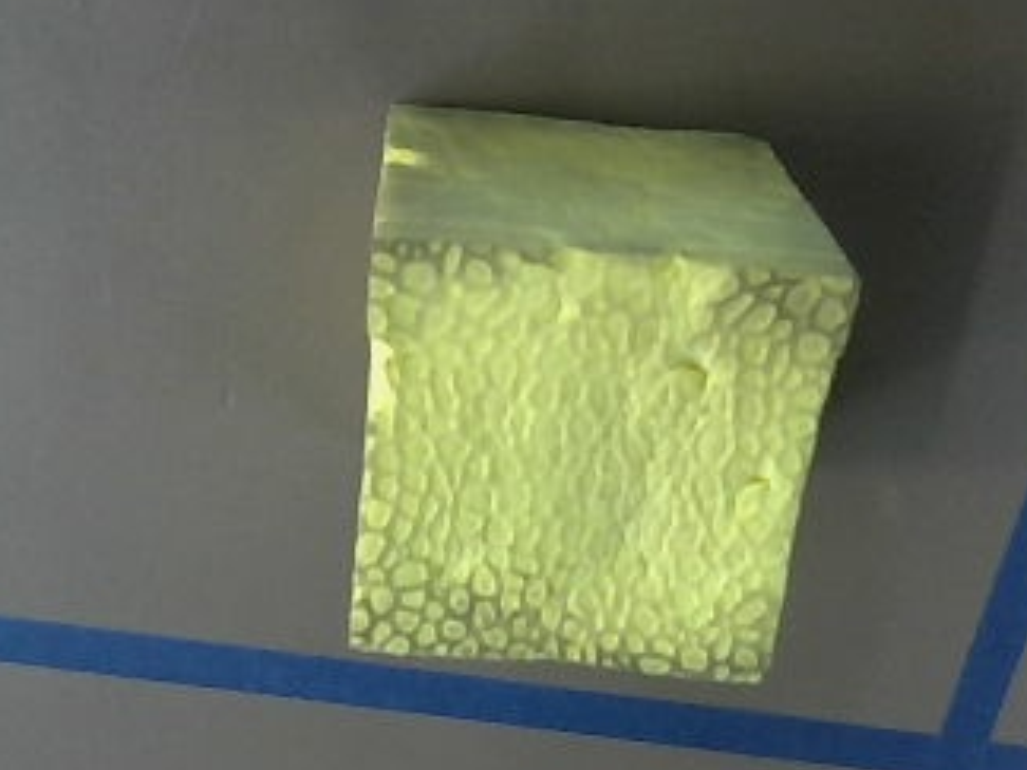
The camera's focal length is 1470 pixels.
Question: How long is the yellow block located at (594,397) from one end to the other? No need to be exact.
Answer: approximately 8 centimetres

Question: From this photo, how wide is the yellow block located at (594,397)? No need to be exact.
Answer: approximately 6 centimetres

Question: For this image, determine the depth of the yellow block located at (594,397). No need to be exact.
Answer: approximately 18 centimetres

